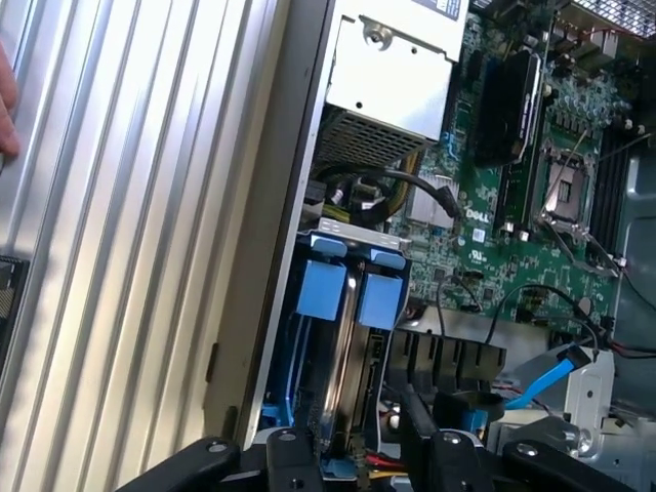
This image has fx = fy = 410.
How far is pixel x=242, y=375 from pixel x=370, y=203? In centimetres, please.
16.2 cm
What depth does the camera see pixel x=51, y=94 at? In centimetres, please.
30.0 cm
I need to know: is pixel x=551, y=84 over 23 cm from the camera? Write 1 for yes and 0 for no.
1
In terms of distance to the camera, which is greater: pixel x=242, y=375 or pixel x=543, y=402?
pixel x=543, y=402
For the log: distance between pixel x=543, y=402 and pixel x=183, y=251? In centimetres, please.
32.3 cm
